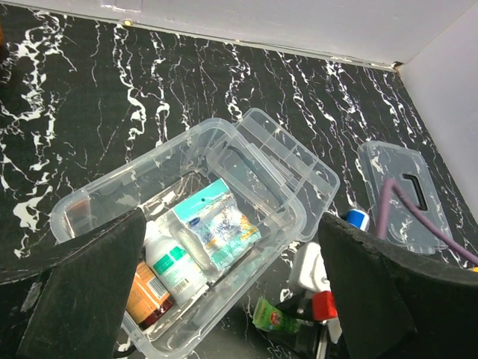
Query: If the image is split into two equal columns numbered 0 and 1 from the right, which holds the orange-brown bottle located at (150, 301), column 0 or column 1?
Result: column 1
Query: After a pan to centre the orange-brown bottle located at (150, 301) that goes twice as far as needed, on which side of centre does the orange-brown bottle located at (150, 301) end up, right or left?
Result: right
